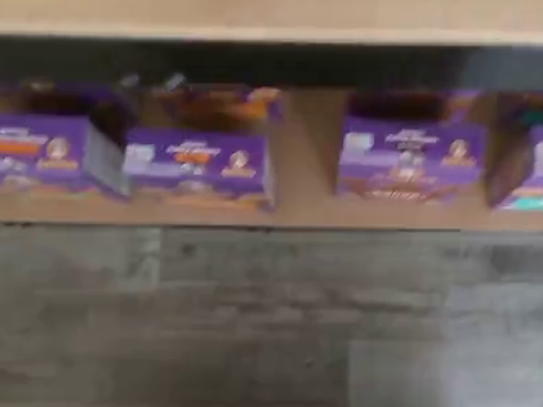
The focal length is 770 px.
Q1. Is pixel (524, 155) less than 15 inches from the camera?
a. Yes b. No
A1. b. No

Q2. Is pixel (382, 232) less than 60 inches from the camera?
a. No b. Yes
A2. b. Yes

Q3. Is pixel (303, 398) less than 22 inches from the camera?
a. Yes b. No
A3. b. No

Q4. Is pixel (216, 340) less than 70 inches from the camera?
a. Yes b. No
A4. a. Yes

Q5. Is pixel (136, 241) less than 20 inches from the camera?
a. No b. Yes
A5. a. No

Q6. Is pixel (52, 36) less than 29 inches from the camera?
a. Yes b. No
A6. a. Yes

